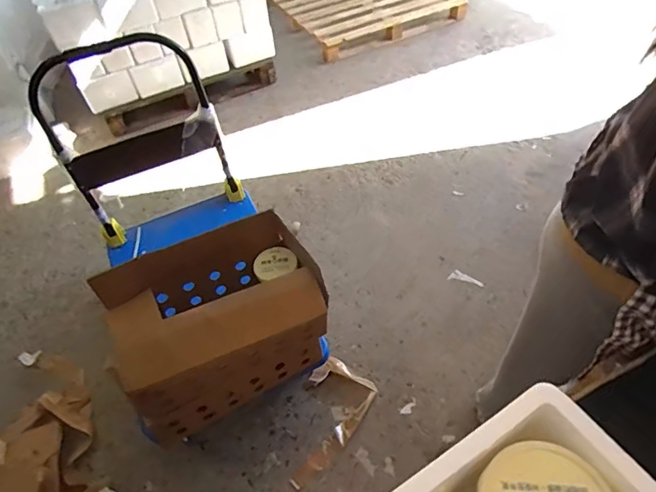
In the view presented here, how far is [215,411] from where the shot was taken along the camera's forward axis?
1.20 meters

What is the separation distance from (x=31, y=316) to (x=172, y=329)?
109.0 centimetres

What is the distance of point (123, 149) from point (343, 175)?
94.7 cm

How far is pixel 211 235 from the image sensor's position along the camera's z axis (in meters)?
1.15

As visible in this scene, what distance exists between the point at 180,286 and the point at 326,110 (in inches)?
58.85

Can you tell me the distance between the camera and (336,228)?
195.8 centimetres

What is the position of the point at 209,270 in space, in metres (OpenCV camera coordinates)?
(-0.314, 0.066, 1.228)

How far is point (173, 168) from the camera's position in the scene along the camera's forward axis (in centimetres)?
215.8

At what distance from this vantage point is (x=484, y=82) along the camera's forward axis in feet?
8.18

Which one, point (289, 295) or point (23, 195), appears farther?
point (23, 195)

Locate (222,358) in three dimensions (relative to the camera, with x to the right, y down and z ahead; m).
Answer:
(-0.244, 0.260, 1.065)

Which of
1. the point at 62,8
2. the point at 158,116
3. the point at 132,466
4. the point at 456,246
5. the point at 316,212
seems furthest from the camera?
the point at 158,116

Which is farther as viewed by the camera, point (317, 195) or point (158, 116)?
point (158, 116)

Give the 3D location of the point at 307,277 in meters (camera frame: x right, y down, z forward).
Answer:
(-0.049, 0.076, 1.099)

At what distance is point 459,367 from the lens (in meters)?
1.50

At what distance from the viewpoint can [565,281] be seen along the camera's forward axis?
0.82m

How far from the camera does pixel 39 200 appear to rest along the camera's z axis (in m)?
2.20

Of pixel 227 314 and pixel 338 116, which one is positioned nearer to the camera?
pixel 227 314

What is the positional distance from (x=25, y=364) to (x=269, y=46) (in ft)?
6.11

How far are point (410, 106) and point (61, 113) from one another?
6.033ft

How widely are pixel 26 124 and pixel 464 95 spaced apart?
220.8cm

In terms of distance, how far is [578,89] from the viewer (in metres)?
2.48

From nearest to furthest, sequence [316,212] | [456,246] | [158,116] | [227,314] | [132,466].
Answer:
[227,314], [132,466], [456,246], [316,212], [158,116]
